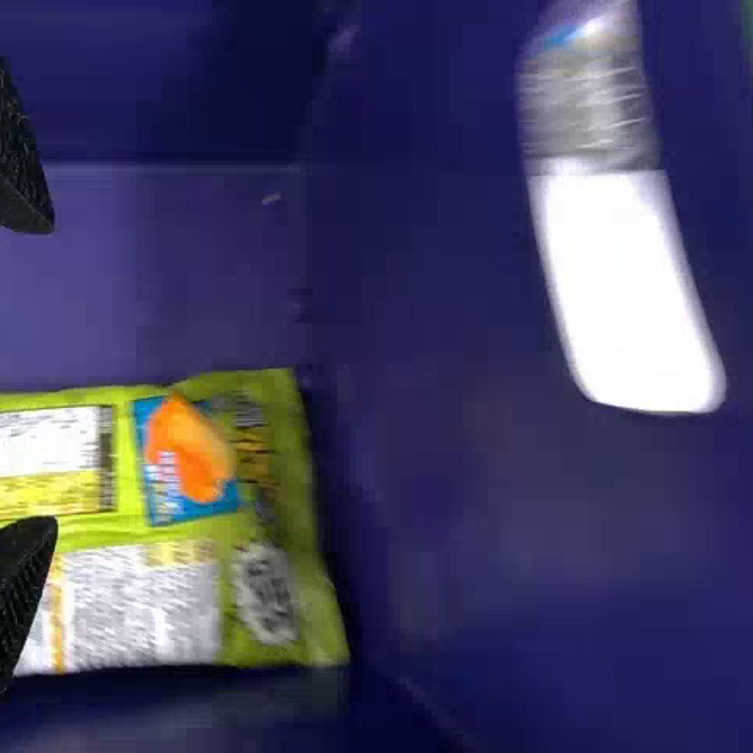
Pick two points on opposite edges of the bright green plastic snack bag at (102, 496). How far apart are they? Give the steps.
Actual span ~ 13.7 cm
Edges: (99, 387), (109, 666)
Apparent span = sqrt((109 - 99)**2 + (666 - 387)**2) = 279 px
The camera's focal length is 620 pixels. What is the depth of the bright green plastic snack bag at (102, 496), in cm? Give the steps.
Distance = focal length * actual span / apparent span = 620 * 13.7 / 279 = 30.4 cm
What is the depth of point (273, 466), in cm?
33.4
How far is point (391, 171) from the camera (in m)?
0.263
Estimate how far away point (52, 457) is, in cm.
30.8
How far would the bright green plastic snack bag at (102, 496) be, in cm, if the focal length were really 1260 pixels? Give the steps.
Distance = focal length * actual span / apparent span = 1260 * 13.7 / 279 = 61.9 cm
